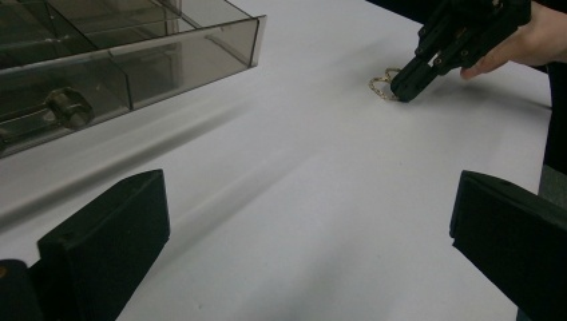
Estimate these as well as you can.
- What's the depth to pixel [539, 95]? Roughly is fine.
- The camera is 40 cm from pixel [539, 95].
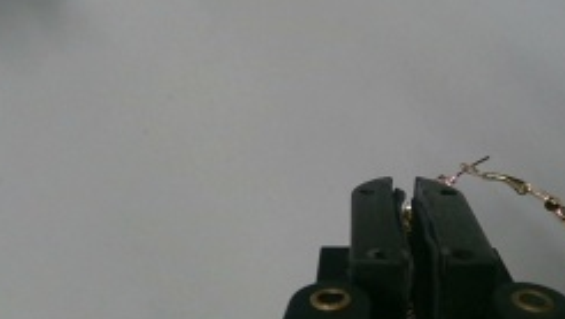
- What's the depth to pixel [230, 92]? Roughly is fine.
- The camera is 22 cm from pixel [230, 92].
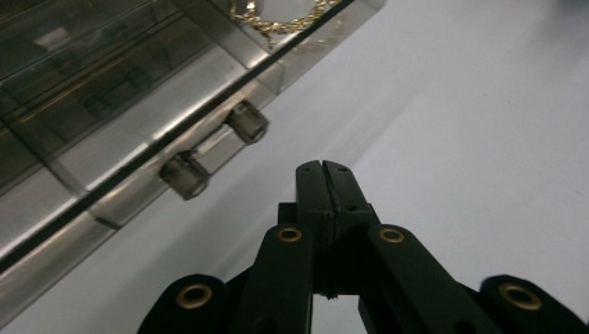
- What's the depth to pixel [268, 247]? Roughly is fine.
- The camera is 7 cm from pixel [268, 247].
